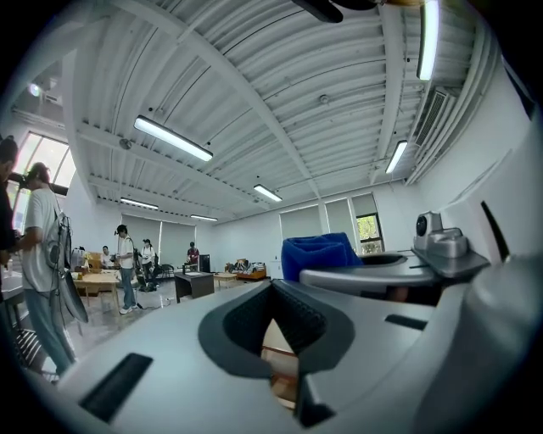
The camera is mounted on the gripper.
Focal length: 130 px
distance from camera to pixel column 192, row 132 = 1.60 m
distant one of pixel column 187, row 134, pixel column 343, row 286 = pixel column 187, row 134
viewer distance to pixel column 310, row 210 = 4.58 m
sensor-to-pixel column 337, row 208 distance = 4.17 m
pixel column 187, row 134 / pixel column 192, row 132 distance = 0.08 m
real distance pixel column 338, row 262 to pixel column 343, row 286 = 0.03 m
